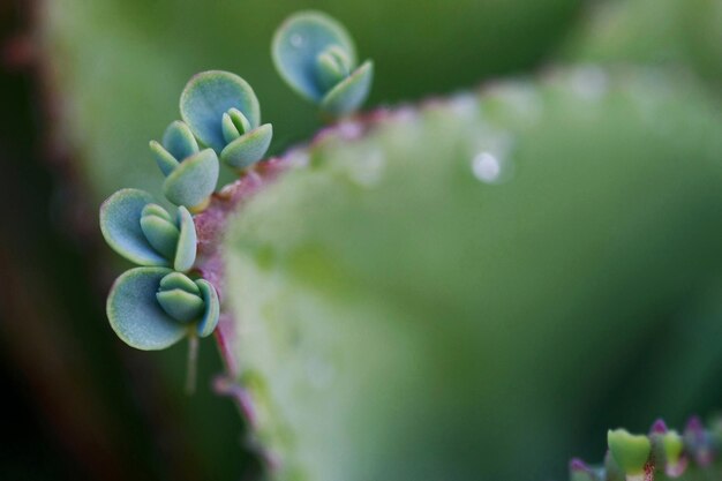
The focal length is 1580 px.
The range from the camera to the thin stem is 104 millimetres.
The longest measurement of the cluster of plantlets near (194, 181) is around 23 millimetres.
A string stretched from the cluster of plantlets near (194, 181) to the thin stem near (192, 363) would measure 15 millimetres.
